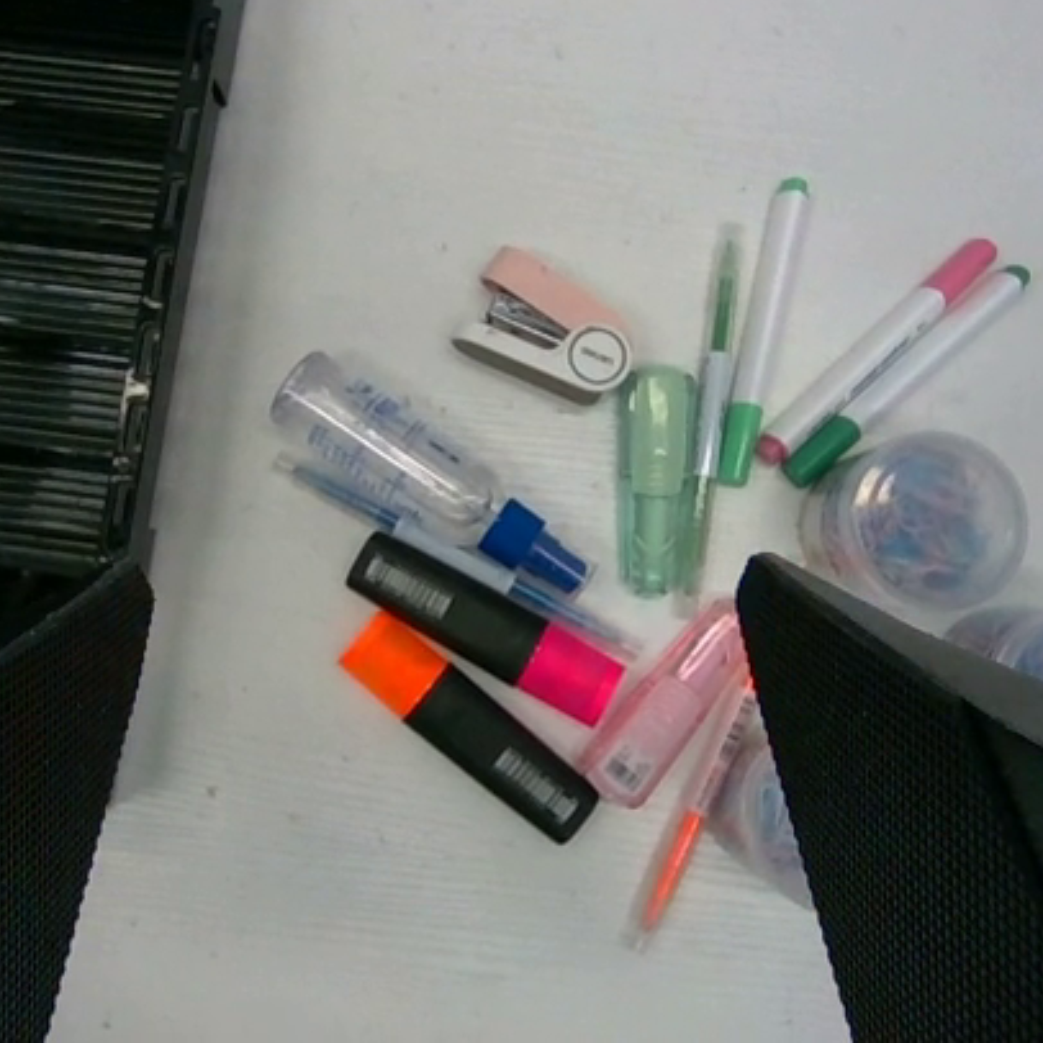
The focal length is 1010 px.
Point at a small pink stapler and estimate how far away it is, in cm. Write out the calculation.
Location: (548, 335)
Edges: (492, 302), (628, 370)
Apparent size = √((628 - 492)² + (370 - 302)²) = 152 px
Actual size ≈ 5.6 cm
Distance = focal length × actual size / apparent size = 1010 × 5.6 / 152 = 37.2 cm
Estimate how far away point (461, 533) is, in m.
0.363
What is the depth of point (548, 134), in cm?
40.4
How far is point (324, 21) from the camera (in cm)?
41.2
